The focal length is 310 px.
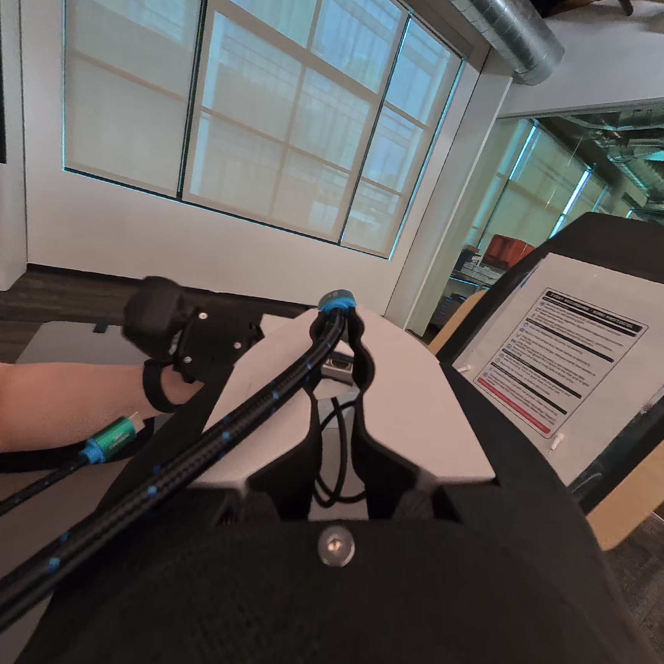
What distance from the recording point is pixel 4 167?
1.819m

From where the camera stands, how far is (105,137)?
2206 mm

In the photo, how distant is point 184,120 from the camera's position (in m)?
2.347

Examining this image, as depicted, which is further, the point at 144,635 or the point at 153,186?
the point at 153,186

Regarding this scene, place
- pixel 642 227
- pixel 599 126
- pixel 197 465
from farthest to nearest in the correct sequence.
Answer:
pixel 599 126 > pixel 642 227 > pixel 197 465

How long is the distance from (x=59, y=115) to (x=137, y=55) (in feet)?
2.112

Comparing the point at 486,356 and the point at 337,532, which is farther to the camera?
the point at 486,356

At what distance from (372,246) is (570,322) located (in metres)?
3.280

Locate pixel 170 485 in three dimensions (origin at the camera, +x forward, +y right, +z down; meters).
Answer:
(0.062, -0.031, 0.030)

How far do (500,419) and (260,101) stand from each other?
311.8cm

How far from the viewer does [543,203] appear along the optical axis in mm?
4418

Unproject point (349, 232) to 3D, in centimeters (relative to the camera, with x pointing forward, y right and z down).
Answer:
(334.4, 20.5, -108.2)

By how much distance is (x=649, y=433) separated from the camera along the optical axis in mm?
322

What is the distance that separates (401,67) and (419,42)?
0.255 metres

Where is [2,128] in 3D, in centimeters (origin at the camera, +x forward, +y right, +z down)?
(97.8, -100.4, -62.5)

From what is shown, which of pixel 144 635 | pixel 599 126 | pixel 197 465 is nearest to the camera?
pixel 144 635

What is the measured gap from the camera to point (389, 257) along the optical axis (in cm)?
368.4

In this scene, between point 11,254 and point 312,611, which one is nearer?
point 312,611

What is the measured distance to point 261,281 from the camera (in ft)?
10.212

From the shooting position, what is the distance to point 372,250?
356.3 centimetres

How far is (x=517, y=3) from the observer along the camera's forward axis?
2.168m

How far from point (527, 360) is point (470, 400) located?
0.434 metres

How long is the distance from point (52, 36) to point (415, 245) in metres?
3.236
